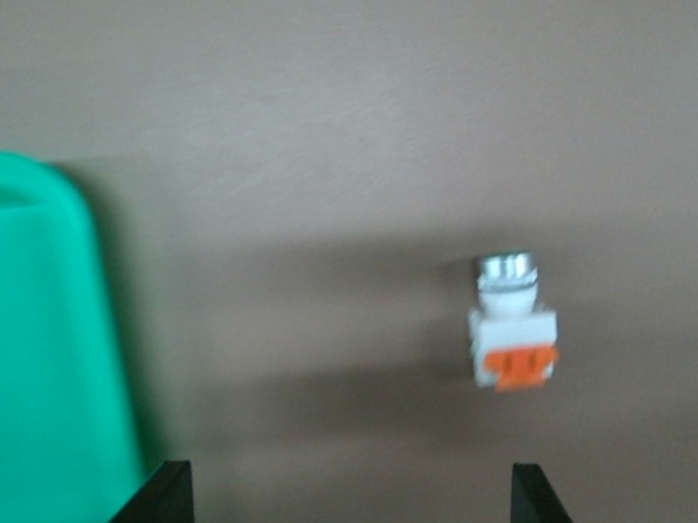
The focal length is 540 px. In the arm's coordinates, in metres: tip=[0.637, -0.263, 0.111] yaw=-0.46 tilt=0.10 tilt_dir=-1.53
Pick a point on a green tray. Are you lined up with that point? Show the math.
Green tray: pixel (37, 445)
Where the gripper would land: (356, 349)
Gap right in the picture ~ -0.168 m
Gap up in the picture ~ -0.046 m
Picture right, in the arm's axes = (cos(yaw), sin(yaw)) = (cos(-0.46), sin(-0.46)) = (0.896, -0.444)
Picture up, in the arm's axes = (-sin(yaw), cos(yaw)) = (0.444, 0.896)
Move = gap right * picture right + gap up * picture up = -0.168 * (0.896, -0.444) + (-0.046) * (0.444, 0.896) = (-0.171, 0.033) m
Target = tip + move = (0.637, -0.263) + (-0.171, 0.033) = (0.466, -0.230) m
Distance to move = sqrt((-0.171)**2 + 0.033**2) = 0.174 m
Lined up (within 0.02 m)? 0.174 >= 0.02, so no
